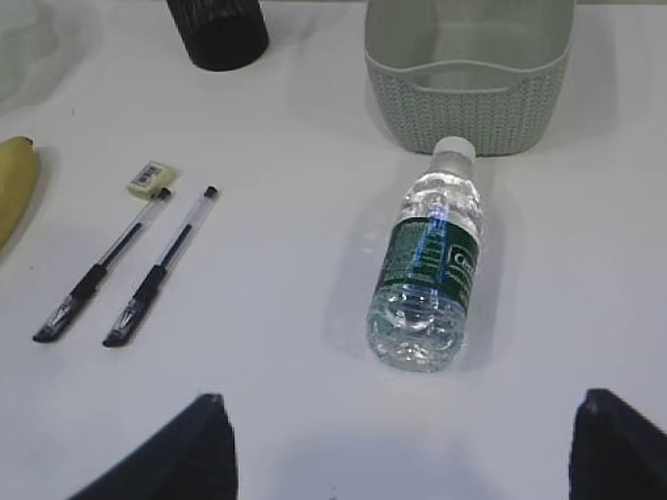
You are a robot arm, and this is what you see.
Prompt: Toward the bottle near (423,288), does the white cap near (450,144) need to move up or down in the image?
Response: down

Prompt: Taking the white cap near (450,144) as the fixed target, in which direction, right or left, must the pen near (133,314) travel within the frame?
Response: right

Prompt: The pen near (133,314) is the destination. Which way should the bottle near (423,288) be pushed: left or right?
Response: left

